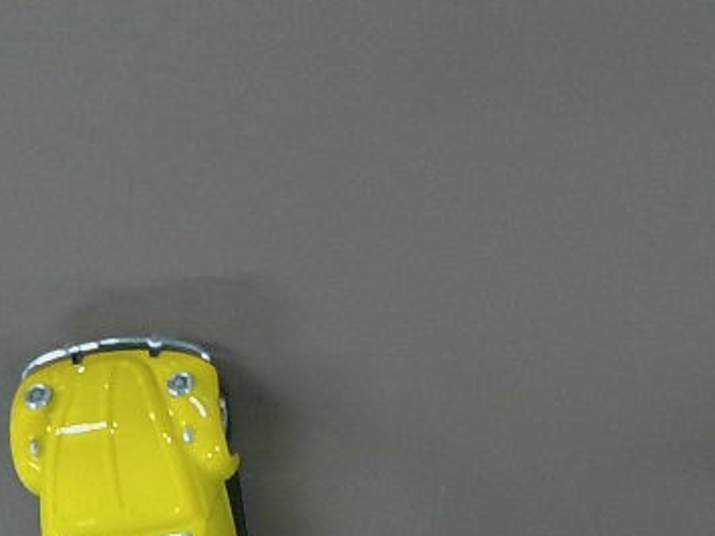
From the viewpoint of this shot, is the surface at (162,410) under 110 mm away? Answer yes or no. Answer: no
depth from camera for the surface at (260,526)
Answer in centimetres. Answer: About 23.4 cm from the camera.
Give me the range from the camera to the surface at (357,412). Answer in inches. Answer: 8.9 in or so.
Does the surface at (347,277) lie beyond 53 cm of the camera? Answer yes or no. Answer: no
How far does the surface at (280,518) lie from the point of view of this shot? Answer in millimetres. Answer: Roughly 234 mm from the viewpoint.
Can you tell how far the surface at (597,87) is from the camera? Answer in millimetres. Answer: The depth is 207 mm.
